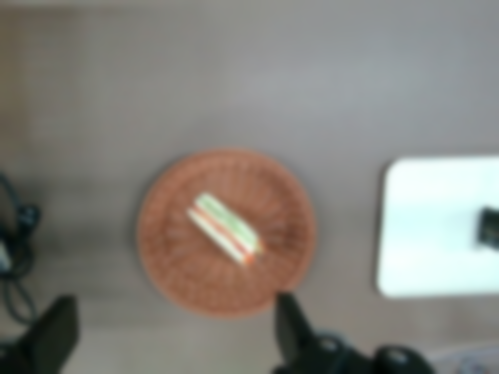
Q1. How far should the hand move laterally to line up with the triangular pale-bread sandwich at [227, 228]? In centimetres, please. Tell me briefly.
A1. Best guess: 2.6 cm right.

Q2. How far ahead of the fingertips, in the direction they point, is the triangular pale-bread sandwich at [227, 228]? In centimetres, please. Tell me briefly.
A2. Roughly 34.3 cm.

